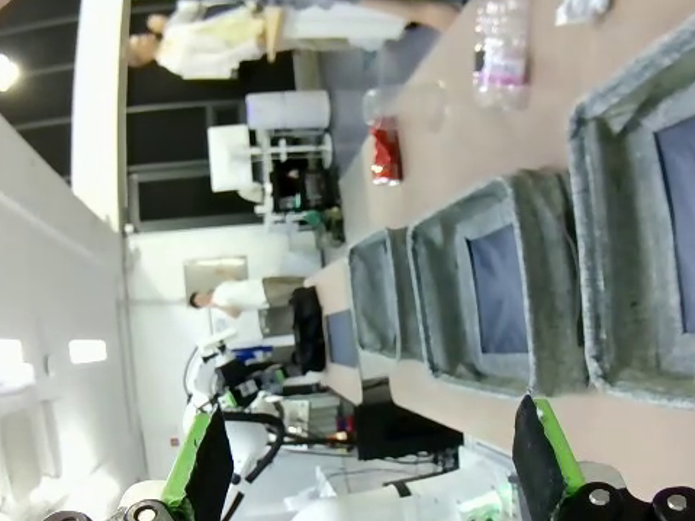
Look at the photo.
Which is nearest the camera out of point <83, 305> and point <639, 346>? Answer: Point <639, 346>.
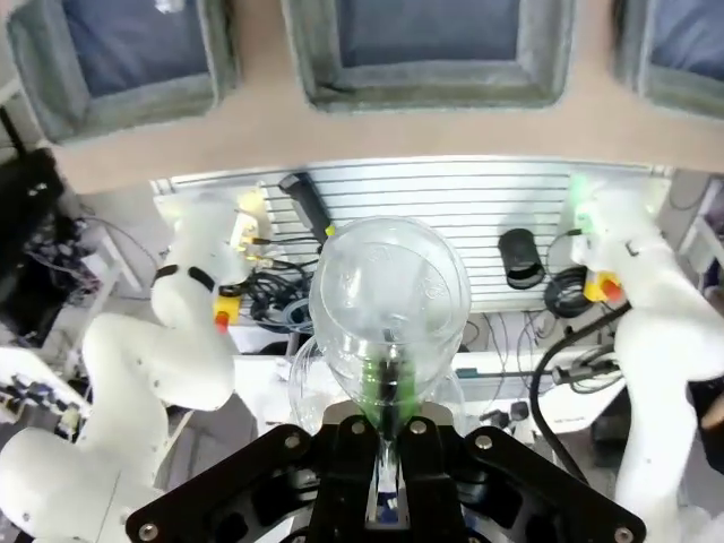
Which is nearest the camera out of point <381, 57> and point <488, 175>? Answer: Point <381, 57>.
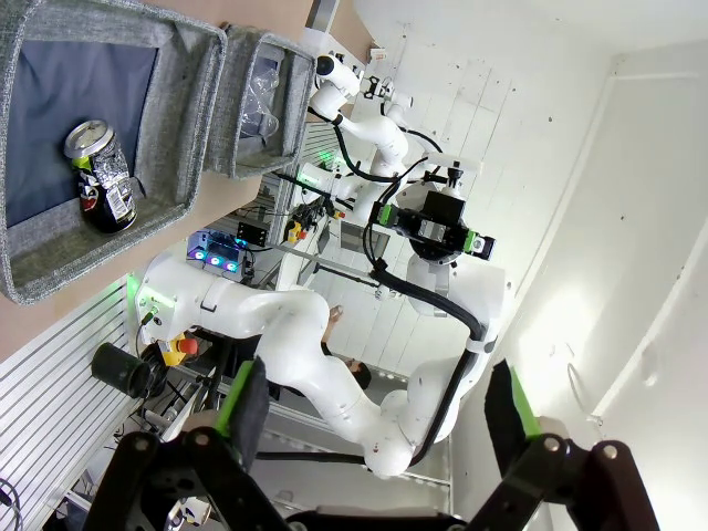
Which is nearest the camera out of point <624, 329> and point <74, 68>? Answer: Point <74, 68>.
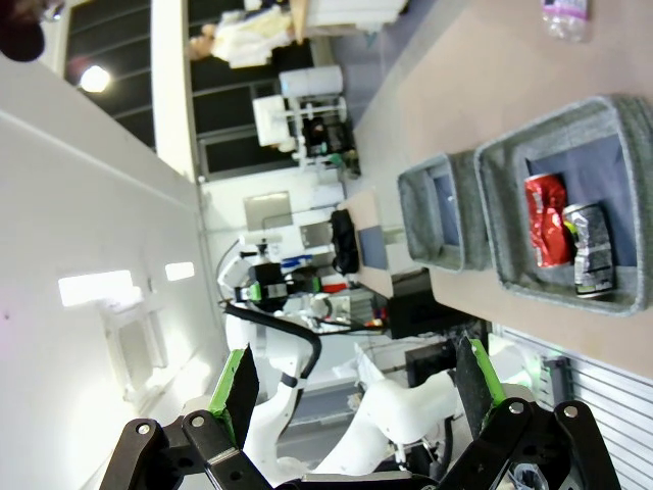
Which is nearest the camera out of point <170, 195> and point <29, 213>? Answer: Point <29, 213>.
